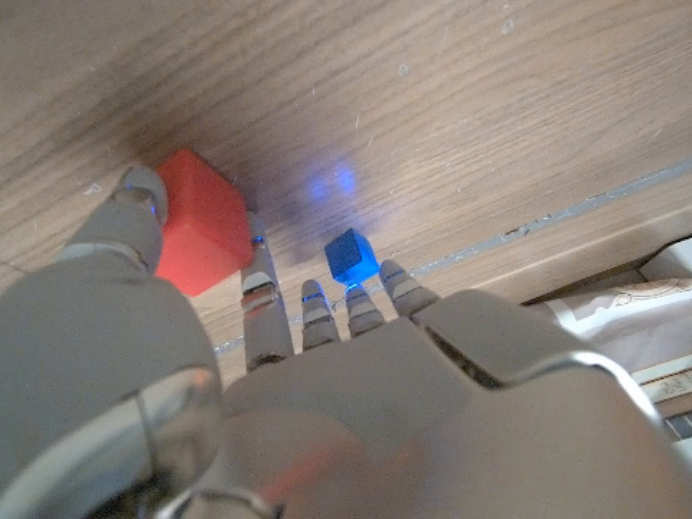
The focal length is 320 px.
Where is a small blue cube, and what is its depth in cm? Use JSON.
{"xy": [351, 258], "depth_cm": 20.9}
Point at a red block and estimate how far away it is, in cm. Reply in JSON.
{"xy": [201, 218], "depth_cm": 12.5}
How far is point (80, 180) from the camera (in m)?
0.140
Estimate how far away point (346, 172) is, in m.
0.173
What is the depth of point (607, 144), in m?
0.210
